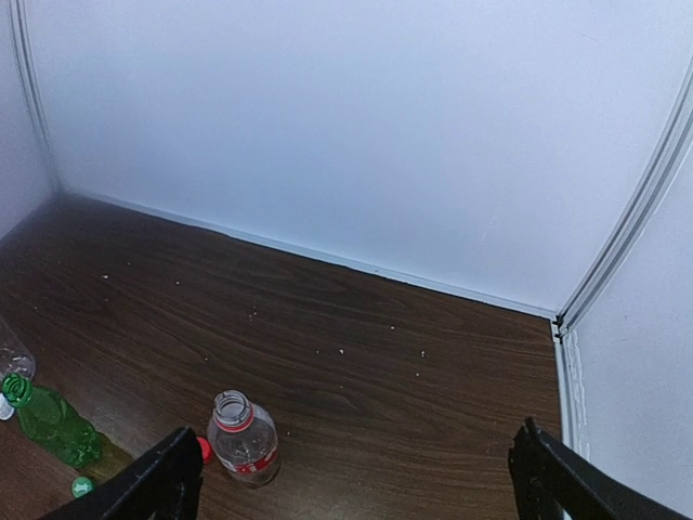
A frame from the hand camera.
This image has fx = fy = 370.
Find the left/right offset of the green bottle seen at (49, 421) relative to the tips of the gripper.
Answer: 11.3 in left
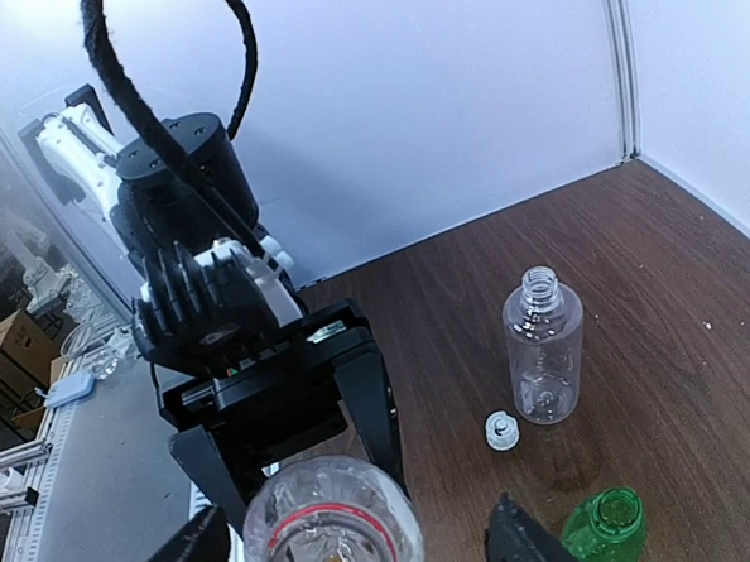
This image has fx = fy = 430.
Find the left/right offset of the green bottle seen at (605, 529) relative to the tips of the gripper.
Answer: 5.3 in right
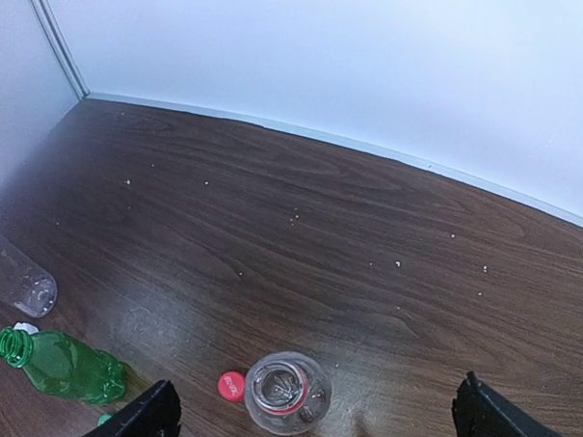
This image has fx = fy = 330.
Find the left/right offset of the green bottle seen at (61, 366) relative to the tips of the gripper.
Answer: 8.3 in left
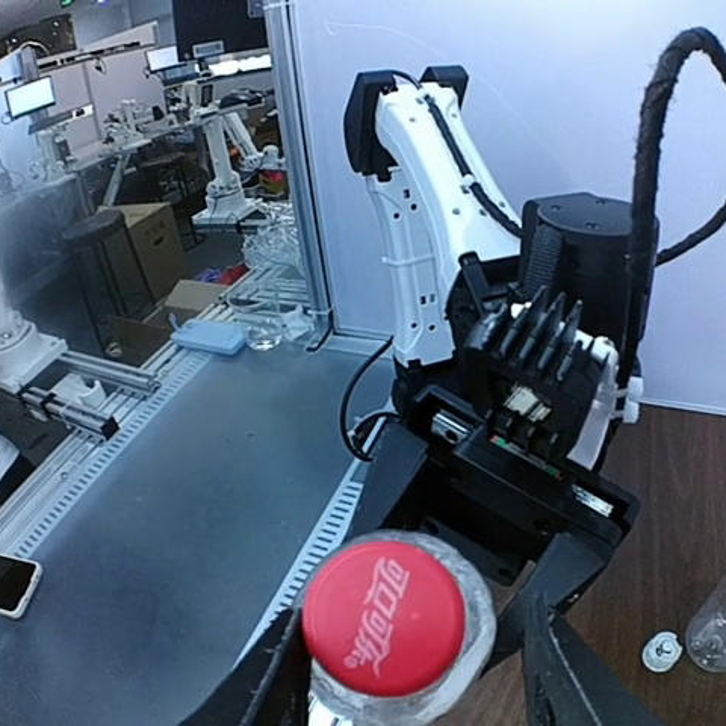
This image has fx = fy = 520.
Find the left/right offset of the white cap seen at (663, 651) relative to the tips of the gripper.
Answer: 8.8 in right
